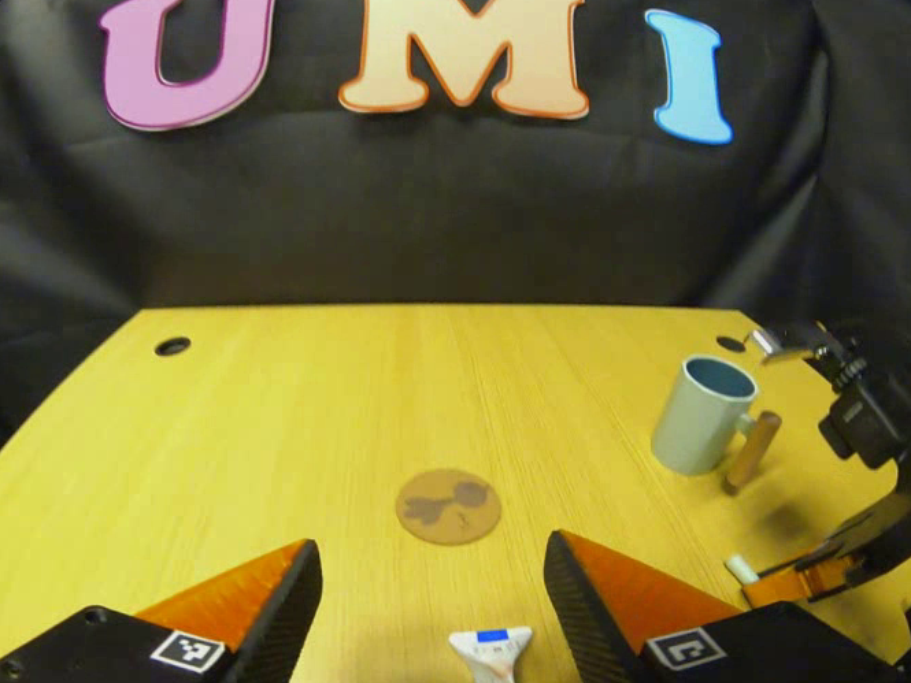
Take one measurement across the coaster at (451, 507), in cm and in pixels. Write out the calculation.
Real size ≈ 7.9 cm
Edges: (396, 507), (499, 507)
Size in the image = 499 − 396 = 103 px
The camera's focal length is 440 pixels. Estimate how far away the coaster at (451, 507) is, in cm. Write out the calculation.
Distance = focal length × real size / size in the image = 440 × 7.9 / 103 = 33.7 cm
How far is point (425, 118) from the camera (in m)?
0.486
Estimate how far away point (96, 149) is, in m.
0.418
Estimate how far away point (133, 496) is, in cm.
28.9
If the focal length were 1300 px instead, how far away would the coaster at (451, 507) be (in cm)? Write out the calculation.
Distance = focal length × real size / size in the image = 1300 × 7.9 / 103 = 99.7 cm
